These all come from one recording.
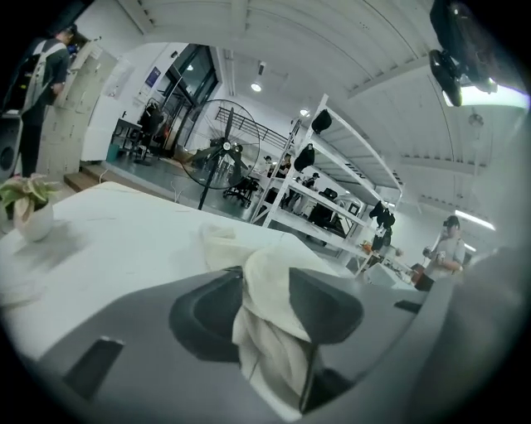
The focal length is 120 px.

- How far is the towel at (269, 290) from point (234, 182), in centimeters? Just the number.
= 111.8
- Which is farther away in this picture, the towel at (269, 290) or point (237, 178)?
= point (237, 178)
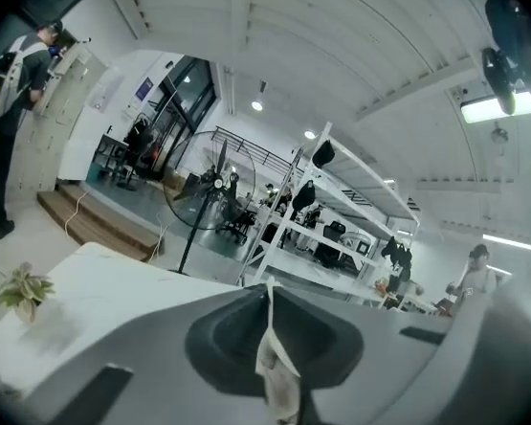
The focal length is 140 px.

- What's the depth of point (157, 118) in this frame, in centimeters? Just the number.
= 304.1
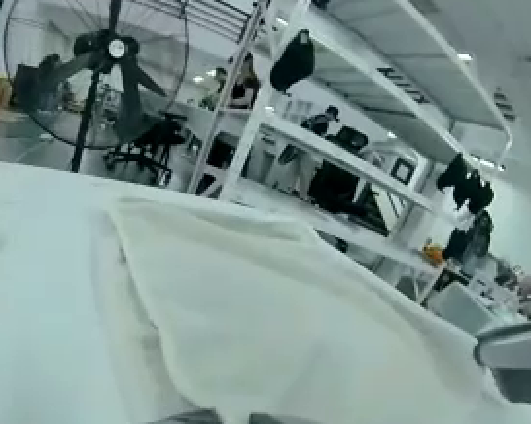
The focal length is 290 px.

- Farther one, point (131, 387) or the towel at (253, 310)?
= towel at (253, 310)
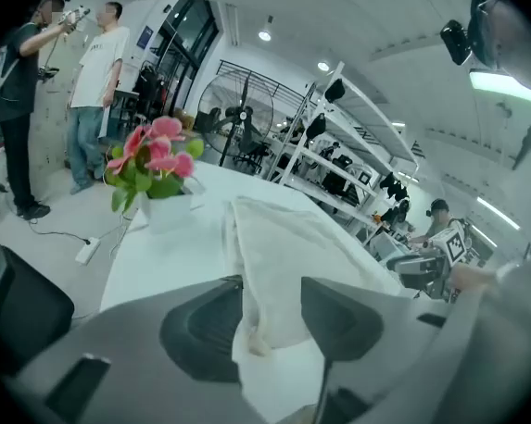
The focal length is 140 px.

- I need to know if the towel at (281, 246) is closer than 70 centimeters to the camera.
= yes
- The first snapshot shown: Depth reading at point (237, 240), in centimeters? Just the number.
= 30.6
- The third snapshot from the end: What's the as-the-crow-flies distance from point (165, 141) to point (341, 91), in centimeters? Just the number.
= 506.3
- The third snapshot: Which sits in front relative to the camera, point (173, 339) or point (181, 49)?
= point (173, 339)
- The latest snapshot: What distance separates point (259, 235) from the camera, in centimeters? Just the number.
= 29.4
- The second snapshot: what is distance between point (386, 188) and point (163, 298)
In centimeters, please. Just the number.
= 198.8
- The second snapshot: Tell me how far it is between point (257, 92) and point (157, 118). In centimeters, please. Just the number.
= 378.6
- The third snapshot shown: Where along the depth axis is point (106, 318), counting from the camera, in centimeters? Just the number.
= 14.1
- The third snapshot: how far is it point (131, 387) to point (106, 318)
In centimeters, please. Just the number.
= 4.6
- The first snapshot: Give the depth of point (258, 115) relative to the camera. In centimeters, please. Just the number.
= 589.5
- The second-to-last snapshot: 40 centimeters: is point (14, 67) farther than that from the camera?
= yes
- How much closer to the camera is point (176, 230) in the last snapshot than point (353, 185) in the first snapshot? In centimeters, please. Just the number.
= 135.2
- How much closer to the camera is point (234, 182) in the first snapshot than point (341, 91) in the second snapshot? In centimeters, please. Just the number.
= 29.2
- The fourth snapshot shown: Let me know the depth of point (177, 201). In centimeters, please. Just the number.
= 17.3
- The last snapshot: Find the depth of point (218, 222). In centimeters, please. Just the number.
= 27.6
